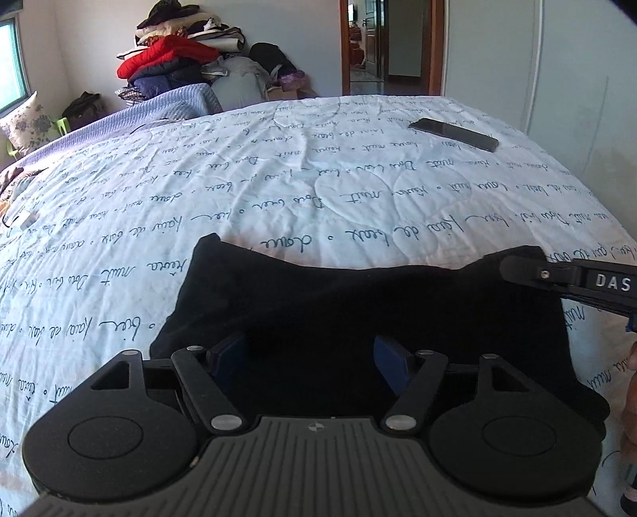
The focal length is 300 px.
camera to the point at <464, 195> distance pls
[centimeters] Approx. 30.5 centimeters.
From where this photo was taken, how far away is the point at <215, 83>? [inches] Approx. 64.4 inches.
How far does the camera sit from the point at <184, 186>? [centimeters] Approx. 36.3 centimeters.
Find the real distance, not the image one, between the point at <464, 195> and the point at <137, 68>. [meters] Approx. 2.119 meters.
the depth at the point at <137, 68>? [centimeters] Approx. 137.5 centimeters.
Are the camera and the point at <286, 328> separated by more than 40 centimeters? No.
